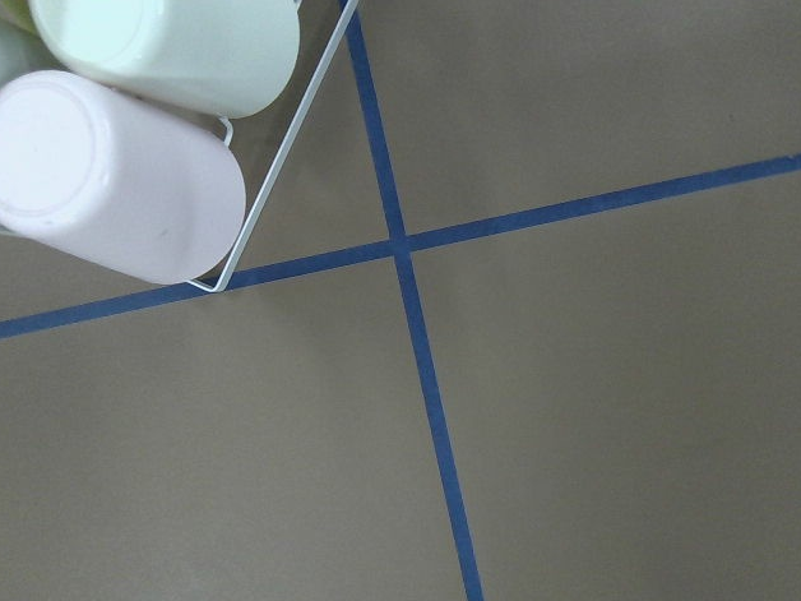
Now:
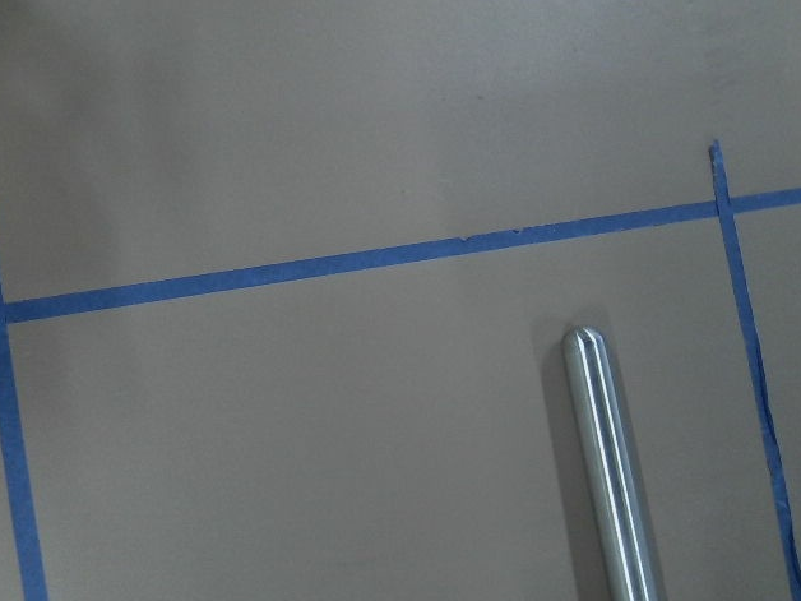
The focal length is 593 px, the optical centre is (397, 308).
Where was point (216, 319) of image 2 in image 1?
[570, 241]
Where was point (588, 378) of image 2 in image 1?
out of view
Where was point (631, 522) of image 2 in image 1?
out of view
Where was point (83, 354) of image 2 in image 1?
[468, 273]
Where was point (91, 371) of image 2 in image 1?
[475, 288]
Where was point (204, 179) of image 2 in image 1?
[555, 121]
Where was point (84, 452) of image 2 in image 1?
[474, 351]
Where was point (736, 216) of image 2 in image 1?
out of view
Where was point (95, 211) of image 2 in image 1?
[469, 156]
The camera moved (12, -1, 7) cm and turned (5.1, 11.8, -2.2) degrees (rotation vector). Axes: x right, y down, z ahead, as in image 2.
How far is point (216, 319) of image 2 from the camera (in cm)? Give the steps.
Match in image 1: (570, 241)
Lens distortion: small
Corrected for the turn = (570, 241) rotated by (-5.1, -11.8, 2.2) degrees = (444, 300)
Disparity in x = 444 - 216 = 228 px
Pixels from centre = 444 - 397 = 47 px
Depth = (focal length * move right - pixels from centre * move ahead) / disparity = (593 * 12 - 47 * 7) / 228 = (7116 - 329) / 228 = 6787 / 228 = 29.8 cm
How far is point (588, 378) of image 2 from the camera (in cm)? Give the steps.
Match in image 1: out of view, so can't triangulate
Estimated depth: about 32.0 cm
